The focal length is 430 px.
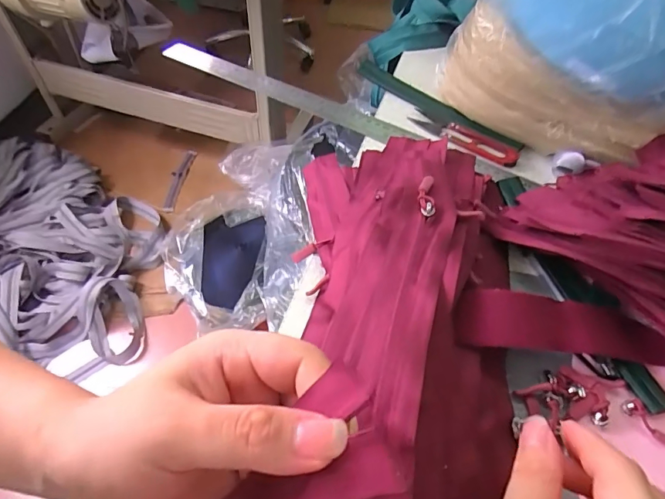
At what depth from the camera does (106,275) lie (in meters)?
1.056

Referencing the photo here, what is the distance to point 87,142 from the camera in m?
1.311

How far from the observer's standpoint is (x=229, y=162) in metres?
1.121

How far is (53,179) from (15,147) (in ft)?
0.559

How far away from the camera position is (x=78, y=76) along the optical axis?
1134 mm

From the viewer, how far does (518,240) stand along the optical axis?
0.351m

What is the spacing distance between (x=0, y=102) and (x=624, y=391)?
145.7cm

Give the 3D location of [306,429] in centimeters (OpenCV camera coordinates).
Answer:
(-1.0, 6.7, 15.9)

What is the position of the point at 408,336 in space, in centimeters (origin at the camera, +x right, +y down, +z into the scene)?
(4.7, 5.3, 26.5)

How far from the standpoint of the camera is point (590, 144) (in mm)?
398

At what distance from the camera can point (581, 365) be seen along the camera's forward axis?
0.309 meters

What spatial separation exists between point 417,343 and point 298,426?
4.79 inches

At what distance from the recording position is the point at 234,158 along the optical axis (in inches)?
43.92

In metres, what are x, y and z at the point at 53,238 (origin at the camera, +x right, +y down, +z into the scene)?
(-0.691, -0.028, 1.064)

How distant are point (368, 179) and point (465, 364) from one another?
0.616 feet

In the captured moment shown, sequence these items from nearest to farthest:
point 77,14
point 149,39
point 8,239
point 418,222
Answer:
point 418,222
point 77,14
point 8,239
point 149,39

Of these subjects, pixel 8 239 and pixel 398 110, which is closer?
pixel 398 110

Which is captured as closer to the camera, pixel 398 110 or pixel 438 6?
pixel 398 110

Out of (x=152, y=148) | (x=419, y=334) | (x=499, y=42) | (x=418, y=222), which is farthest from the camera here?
(x=152, y=148)

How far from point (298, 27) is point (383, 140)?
5.187 ft

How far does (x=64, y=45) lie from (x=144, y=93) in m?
0.250

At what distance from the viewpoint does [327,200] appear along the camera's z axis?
1.298ft

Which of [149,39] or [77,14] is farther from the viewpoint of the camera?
[149,39]
